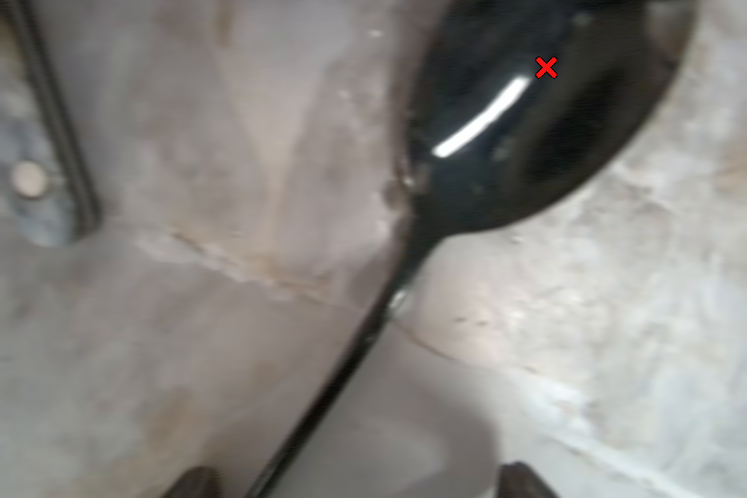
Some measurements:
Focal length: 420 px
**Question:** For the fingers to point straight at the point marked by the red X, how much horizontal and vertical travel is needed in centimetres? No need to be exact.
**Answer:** right: 3 cm; up: 8 cm

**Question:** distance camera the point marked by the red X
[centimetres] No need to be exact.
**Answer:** 7 cm

